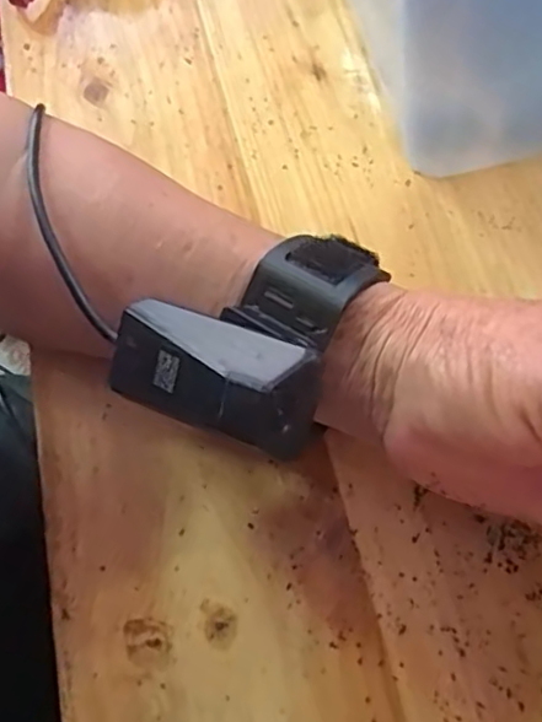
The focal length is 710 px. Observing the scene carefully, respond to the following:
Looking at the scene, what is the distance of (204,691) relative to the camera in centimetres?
24.4

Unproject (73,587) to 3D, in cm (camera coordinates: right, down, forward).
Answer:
(-6.9, 7.9, 26.2)

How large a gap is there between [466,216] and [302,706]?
200 mm

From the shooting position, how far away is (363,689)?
0.24 m

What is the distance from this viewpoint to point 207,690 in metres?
0.24

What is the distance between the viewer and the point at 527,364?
0.18 m

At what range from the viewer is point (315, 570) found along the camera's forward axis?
0.26m

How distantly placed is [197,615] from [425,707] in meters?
0.08

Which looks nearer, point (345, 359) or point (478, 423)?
point (478, 423)

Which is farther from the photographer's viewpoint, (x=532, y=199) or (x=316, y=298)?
(x=532, y=199)

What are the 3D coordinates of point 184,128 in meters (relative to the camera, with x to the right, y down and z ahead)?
(-0.041, -0.112, 0.339)

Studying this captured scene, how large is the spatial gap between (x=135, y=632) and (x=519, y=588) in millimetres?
132

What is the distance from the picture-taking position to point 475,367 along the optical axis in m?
0.19

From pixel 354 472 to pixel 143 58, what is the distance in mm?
238

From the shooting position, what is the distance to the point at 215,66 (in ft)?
1.16

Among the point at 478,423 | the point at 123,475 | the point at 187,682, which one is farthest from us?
the point at 123,475

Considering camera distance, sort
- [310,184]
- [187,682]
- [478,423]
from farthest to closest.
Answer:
[310,184] > [187,682] > [478,423]

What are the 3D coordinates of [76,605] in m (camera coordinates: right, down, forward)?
(-0.067, 0.085, 0.260)

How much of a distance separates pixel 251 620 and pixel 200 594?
2.0 cm

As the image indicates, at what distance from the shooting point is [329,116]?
330 millimetres

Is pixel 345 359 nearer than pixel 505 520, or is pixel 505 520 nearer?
pixel 345 359

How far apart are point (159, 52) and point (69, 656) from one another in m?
0.28

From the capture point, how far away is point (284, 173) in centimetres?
32.1
